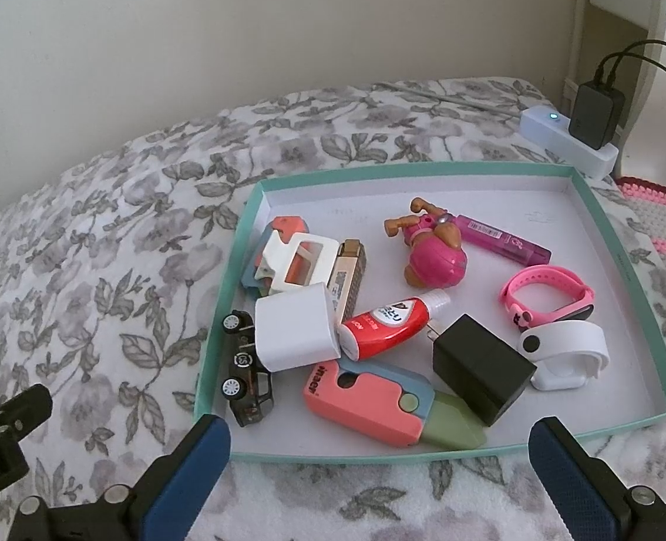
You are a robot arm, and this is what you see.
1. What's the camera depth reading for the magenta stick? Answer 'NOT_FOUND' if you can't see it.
~246 millimeters
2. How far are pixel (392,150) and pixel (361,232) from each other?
~125 millimeters
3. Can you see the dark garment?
no
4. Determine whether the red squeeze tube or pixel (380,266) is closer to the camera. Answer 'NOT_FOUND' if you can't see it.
the red squeeze tube
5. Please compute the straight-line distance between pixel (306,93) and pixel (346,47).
~101 millimeters
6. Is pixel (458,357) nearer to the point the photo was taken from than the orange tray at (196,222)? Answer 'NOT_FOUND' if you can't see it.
NOT_FOUND
